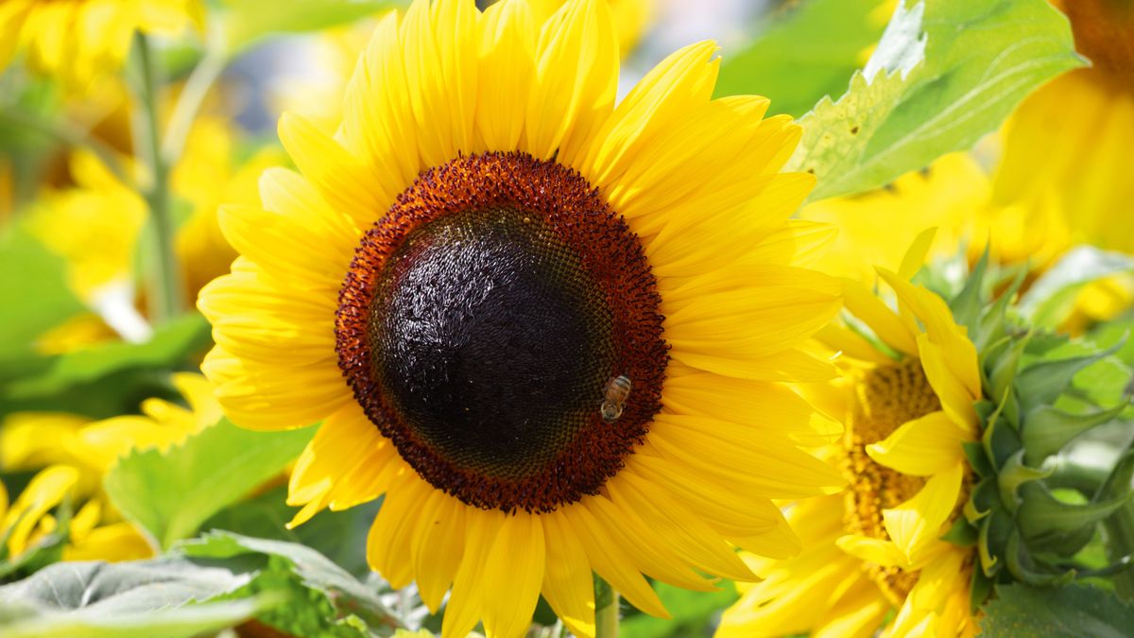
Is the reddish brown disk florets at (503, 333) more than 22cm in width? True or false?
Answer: false
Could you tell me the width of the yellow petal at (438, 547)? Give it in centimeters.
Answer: 1.6
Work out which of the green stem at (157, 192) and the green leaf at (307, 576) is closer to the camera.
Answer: green leaf
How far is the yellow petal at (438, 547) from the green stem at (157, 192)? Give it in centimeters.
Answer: 34.7
